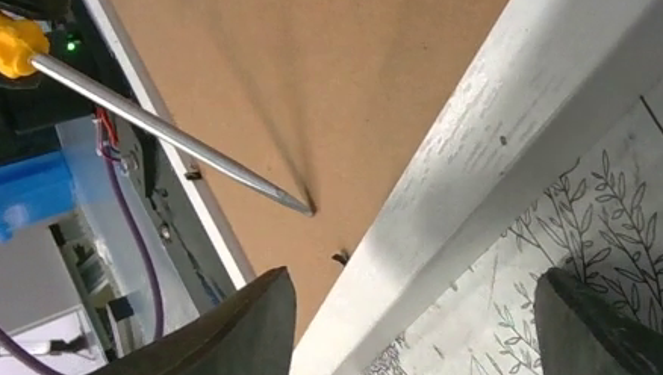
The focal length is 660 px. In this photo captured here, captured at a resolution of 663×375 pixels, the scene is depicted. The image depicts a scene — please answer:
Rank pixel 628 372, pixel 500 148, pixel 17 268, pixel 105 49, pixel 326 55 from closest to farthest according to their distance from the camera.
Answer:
pixel 628 372 < pixel 500 148 < pixel 326 55 < pixel 105 49 < pixel 17 268

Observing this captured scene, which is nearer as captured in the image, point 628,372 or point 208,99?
point 628,372

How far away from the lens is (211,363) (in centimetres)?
9.3

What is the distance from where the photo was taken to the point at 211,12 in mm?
215

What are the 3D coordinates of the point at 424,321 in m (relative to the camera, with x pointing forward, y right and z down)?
(0.206, 0.030, 0.043)

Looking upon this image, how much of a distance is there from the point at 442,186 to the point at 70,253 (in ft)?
7.99

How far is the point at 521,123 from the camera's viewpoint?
10.3 cm

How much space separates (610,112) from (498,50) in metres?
0.02

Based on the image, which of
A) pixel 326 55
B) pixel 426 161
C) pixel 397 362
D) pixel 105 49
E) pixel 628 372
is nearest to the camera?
pixel 628 372

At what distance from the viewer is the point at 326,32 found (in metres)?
0.15

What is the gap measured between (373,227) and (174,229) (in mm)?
325

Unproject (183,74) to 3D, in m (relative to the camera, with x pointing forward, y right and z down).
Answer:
(0.263, -0.056, -0.043)

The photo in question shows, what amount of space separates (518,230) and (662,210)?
42 millimetres

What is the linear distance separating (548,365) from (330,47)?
0.09 metres

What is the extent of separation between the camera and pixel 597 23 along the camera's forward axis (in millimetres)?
84

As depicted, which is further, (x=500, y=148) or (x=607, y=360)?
(x=500, y=148)

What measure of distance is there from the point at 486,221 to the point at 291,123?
75 millimetres

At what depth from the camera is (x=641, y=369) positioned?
80 millimetres

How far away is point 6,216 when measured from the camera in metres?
0.96

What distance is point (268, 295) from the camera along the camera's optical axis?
12.4 cm

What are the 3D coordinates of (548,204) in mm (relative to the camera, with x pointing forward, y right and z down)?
(138, 48, 4)

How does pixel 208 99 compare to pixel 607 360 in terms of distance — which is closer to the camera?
pixel 607 360

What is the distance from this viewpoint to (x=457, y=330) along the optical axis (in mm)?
189
